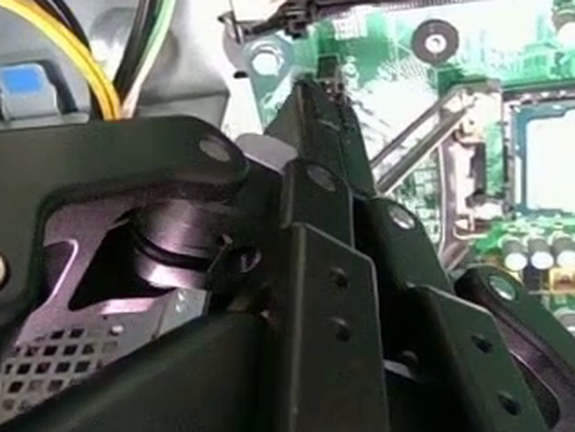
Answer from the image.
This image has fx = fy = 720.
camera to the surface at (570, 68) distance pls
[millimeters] 182 mm
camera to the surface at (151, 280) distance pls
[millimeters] 111 mm
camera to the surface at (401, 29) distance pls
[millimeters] 180 mm
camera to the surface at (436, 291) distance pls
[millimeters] 103 mm
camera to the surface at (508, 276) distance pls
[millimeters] 128 mm
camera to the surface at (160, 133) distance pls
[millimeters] 110 mm
